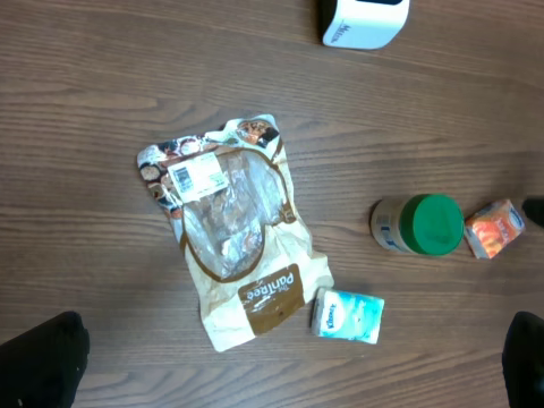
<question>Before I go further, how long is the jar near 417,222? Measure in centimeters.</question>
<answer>around 9.9 centimeters</answer>
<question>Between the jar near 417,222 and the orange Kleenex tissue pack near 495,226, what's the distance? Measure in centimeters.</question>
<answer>About 17.1 centimeters.</answer>
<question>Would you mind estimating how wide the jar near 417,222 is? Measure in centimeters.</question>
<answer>I'd put it at 5.9 centimeters.</answer>
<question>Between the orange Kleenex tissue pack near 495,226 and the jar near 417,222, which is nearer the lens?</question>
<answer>That would be the jar.</answer>
